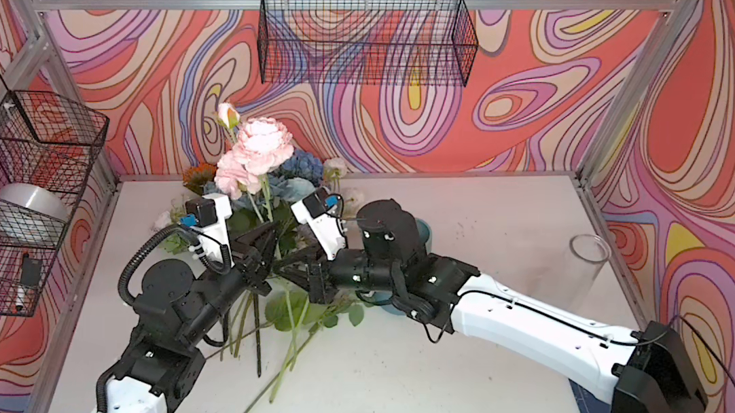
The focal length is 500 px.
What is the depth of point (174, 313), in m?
0.549
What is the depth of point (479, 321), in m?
0.558
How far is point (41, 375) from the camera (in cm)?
95.5
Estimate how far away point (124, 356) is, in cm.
59.1
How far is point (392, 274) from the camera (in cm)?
61.5
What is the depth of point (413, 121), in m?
1.181
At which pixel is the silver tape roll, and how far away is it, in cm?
(39, 215), 71.1 cm
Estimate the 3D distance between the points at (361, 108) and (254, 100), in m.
0.245
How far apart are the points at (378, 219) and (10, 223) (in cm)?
54.2
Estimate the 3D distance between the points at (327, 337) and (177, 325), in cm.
43.8
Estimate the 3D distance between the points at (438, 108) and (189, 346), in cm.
81.8
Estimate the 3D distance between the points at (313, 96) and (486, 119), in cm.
41.4
